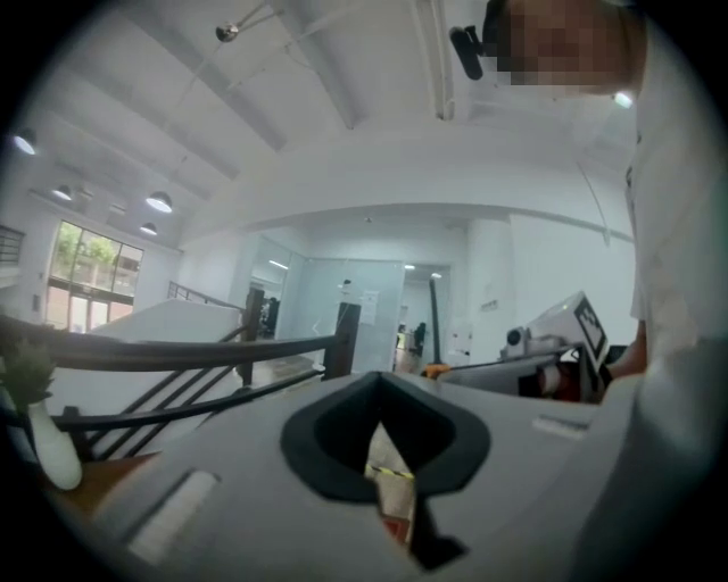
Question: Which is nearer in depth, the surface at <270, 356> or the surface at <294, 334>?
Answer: the surface at <270, 356>

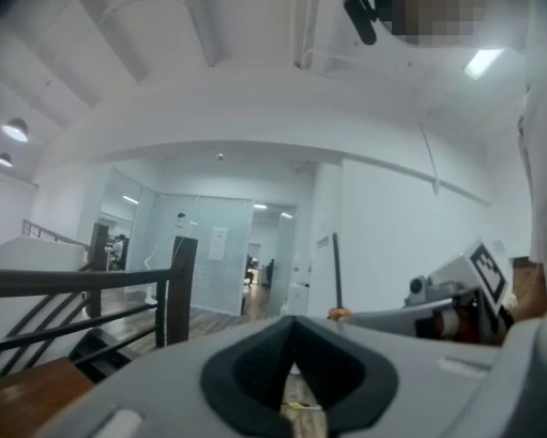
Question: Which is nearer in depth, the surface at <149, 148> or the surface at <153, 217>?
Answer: the surface at <149, 148>

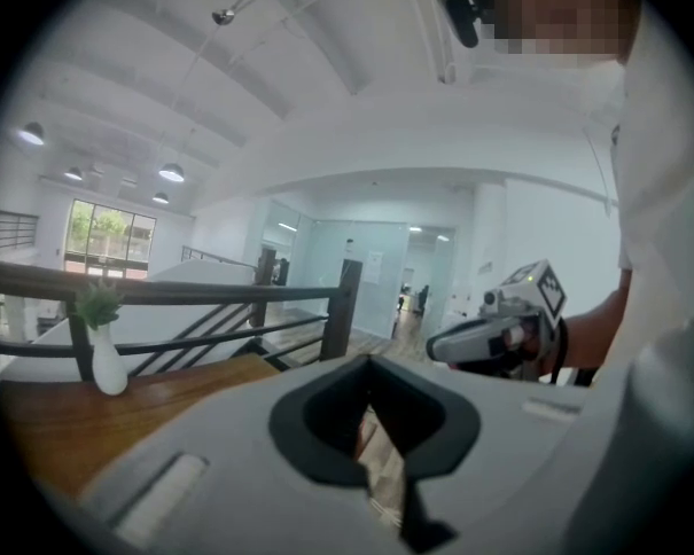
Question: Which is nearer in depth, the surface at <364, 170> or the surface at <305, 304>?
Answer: the surface at <364, 170>

